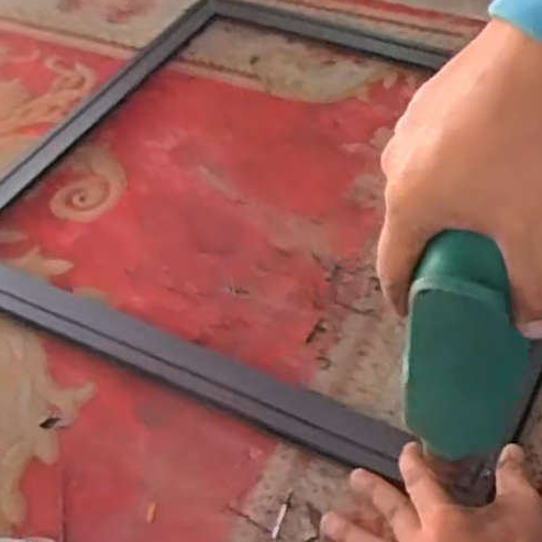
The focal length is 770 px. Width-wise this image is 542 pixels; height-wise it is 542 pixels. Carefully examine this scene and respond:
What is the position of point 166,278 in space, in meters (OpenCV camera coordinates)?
(-0.093, 0.007, 0.710)

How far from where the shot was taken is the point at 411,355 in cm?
36.5

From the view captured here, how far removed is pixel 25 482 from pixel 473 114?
1.438 ft

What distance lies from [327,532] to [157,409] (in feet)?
0.537

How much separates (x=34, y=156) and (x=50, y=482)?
14.06 inches

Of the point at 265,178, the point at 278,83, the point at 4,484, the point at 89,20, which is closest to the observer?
the point at 4,484

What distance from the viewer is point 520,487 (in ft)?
1.586

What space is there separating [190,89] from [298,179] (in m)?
0.195

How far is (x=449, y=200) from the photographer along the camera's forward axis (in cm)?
32.0

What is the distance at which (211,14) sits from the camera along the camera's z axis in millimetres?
946

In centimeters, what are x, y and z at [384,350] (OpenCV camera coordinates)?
(9.2, 6.4, 61.8)

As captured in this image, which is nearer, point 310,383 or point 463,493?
point 463,493

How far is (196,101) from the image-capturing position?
0.864 m

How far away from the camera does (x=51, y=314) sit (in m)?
0.676

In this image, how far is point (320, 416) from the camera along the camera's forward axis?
22.69 inches

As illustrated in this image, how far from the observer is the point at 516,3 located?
0.296m

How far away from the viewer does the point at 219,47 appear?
2.995ft

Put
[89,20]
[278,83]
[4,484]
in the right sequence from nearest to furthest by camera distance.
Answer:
[4,484] < [278,83] < [89,20]

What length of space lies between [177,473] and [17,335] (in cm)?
19.6

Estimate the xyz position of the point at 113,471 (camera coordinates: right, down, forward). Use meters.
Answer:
(-0.113, 0.146, 0.579)

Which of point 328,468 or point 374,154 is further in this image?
point 374,154

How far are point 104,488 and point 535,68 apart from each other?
42.8 cm

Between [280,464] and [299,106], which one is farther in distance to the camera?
[299,106]
